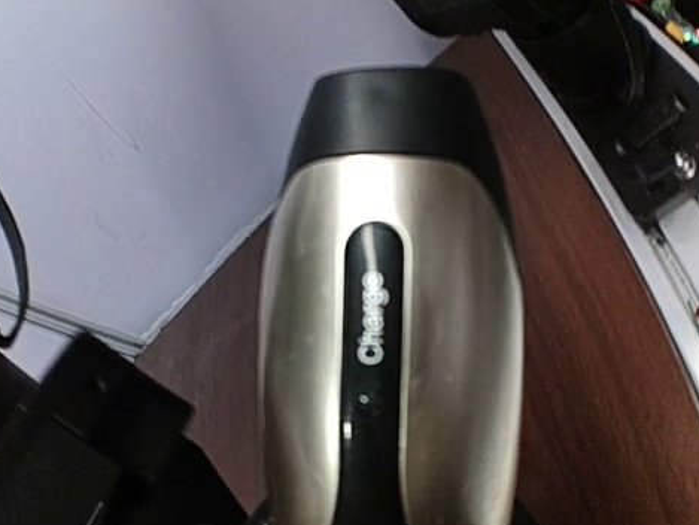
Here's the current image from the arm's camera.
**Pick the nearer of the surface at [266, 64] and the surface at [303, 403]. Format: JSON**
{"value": "surface at [303, 403]"}

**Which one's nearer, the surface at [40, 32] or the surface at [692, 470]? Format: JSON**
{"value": "surface at [692, 470]"}

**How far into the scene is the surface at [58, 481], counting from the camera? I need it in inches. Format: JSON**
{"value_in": 2.7}

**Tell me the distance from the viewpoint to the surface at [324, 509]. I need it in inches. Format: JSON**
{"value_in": 2.3}

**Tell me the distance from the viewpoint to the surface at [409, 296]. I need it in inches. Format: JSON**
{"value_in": 2.2}

